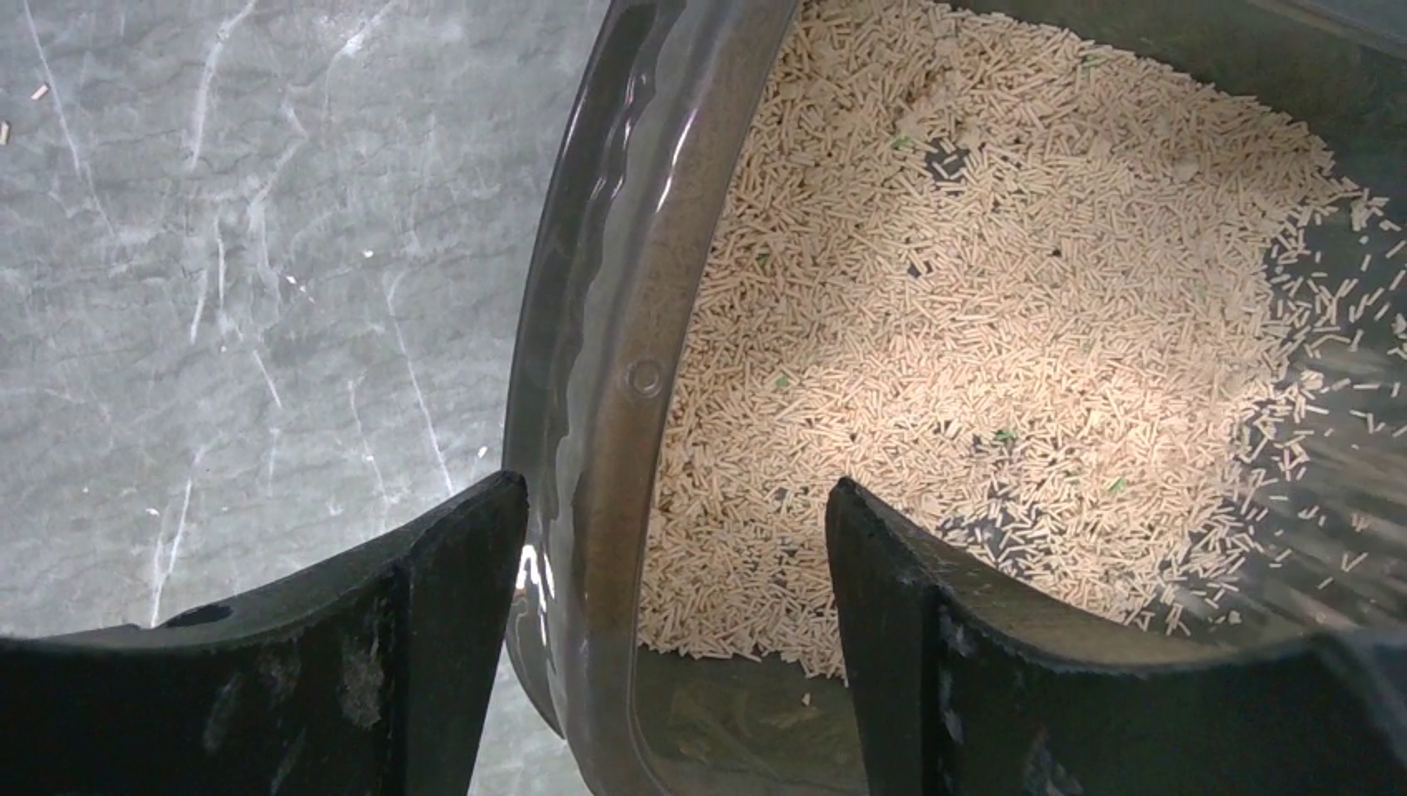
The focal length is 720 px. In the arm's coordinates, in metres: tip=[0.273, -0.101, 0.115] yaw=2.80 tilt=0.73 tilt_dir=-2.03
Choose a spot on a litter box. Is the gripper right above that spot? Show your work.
Litter box: pixel (676, 725)
Where the gripper would land: (653, 405)
Error right in the image ≈ 0.005 m
Error up in the image ≈ -0.088 m
Image right, in the arm's axes = (cos(yaw), sin(yaw)) = (cos(2.80), sin(2.80)) = (-0.942, 0.335)
Image up, in the arm's axes = (-sin(yaw), cos(yaw)) = (-0.335, -0.942)
Move = error right · image right + error up · image up = 0.005 · (-0.942, 0.335) + (-0.088) · (-0.335, -0.942) = (0.025, 0.085) m
New position = tip + move = (0.273, -0.101) + (0.025, 0.085) = (0.298, -0.016) m
Length of the move = √(0.025² + 0.085²) = 0.089 m
Lined up (within 0.02 m)? 0.089 ≥ 0.02, so no
